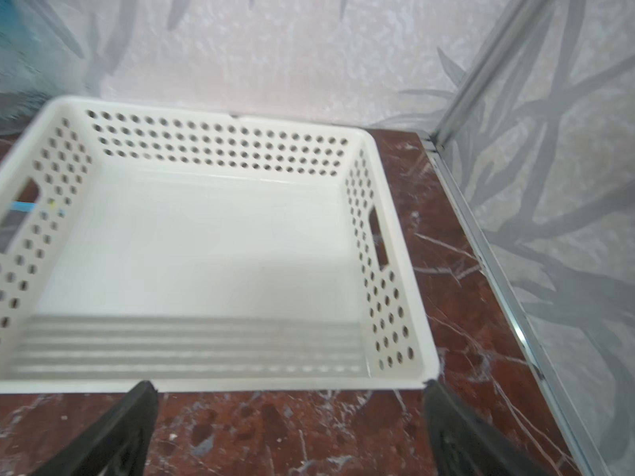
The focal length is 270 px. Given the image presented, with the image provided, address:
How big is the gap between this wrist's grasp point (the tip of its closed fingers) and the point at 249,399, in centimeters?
16.0

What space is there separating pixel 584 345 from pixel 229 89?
0.57 meters

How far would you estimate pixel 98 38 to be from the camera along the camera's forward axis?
0.34m

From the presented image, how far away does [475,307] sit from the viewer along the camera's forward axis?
332mm

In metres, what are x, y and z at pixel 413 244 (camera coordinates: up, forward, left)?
(-0.008, 0.361, -0.121)

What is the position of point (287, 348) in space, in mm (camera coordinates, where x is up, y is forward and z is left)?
(-98, 251, 29)

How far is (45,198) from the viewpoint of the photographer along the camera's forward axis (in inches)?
8.71

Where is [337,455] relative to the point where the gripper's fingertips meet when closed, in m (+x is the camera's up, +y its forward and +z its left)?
(-0.115, 0.126, -0.026)

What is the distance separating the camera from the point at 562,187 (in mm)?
371

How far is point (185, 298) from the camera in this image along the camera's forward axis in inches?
9.87

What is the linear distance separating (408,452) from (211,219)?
285mm

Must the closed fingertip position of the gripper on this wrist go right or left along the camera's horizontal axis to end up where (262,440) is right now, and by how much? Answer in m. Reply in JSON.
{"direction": "left", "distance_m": 0.035}

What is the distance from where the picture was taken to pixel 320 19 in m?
0.38

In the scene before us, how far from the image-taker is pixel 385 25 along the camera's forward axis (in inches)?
15.89

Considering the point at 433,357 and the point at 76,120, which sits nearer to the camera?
the point at 433,357

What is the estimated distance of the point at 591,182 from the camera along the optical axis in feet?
1.13

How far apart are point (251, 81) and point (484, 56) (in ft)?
1.20

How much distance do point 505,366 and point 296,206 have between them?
0.913 feet

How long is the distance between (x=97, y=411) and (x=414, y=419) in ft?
0.88

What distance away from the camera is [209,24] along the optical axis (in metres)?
0.36

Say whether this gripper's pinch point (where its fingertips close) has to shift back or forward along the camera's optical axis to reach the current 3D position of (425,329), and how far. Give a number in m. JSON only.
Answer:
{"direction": "forward", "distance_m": 0.114}

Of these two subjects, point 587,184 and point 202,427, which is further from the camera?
point 587,184

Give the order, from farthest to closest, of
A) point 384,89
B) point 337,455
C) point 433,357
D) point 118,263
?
point 384,89 > point 118,263 > point 337,455 > point 433,357

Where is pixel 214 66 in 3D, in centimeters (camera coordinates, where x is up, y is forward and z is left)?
(24.6, 39.6, 16.0)

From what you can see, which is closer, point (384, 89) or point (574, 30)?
point (574, 30)

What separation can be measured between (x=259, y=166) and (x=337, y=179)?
106 mm

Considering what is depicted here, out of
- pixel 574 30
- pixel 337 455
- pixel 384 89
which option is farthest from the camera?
pixel 384 89
